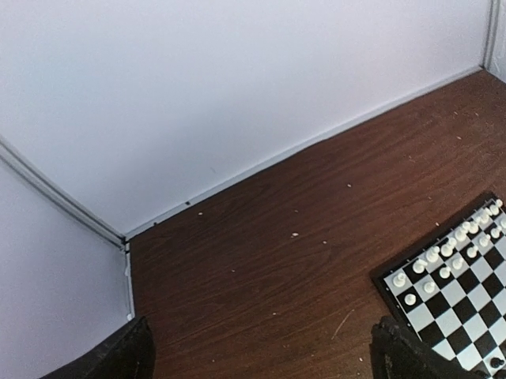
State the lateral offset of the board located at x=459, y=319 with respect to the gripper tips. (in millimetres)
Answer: 279 millimetres to the right or so.
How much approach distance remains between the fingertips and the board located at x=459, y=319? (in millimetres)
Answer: Close to 121 millimetres.
